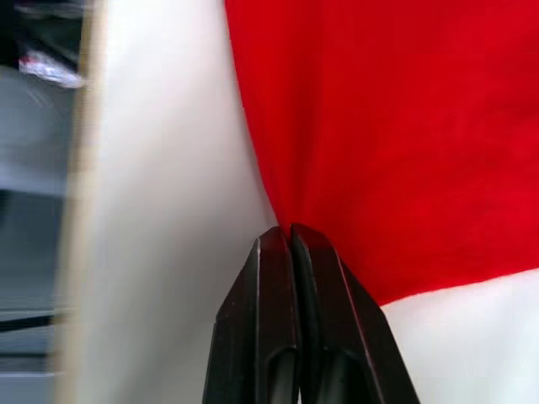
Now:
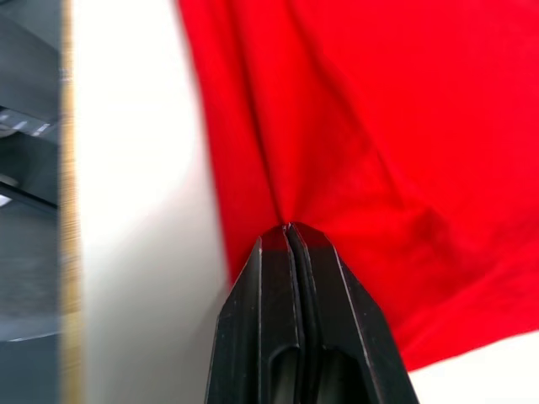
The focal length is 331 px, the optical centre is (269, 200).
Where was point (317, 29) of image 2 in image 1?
out of view
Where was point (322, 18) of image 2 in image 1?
out of view
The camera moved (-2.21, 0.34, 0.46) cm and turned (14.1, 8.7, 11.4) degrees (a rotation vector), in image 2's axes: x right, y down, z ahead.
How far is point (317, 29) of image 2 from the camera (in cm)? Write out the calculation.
Match in image 1: out of view, so can't triangulate
Depth by eye ≈ 11.7 cm
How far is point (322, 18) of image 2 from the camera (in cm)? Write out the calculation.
Match in image 1: out of view, so can't triangulate
Depth by eye ≈ 11.8 cm
